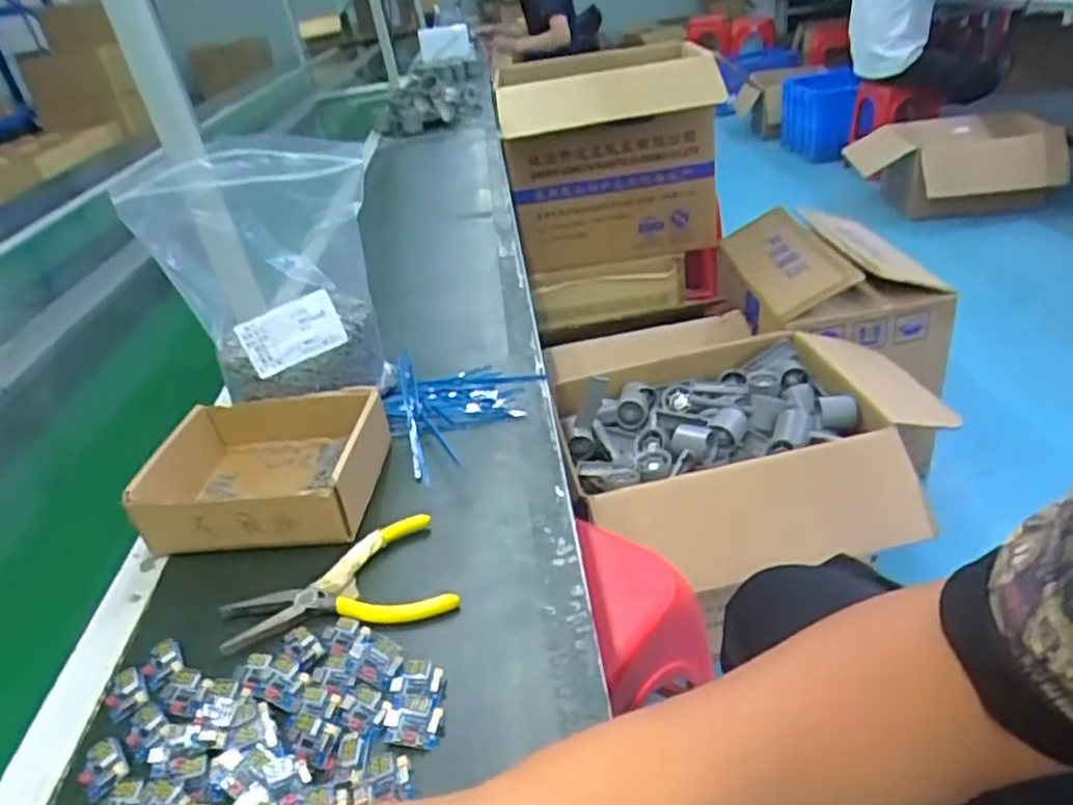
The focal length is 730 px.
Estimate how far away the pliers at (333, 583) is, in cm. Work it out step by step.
Edges: (219, 650), (430, 516)
Real span across the line of sight: about 16.8 cm
Span in pixels = sqrt((430 - 219)^2 + (650 - 516)^2) = 250 px
Depth = focal length * real span / span in pixels = 730 * 16.8 / 250 = 49.1 cm
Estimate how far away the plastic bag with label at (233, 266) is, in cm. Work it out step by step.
Edges: (111, 198), (363, 198)
Real span across the line of sight: about 21.6 cm
Span in pixels = 363 - 111 = 252 px
Depth = focal length * real span / span in pixels = 730 * 21.6 / 252 = 62.6 cm
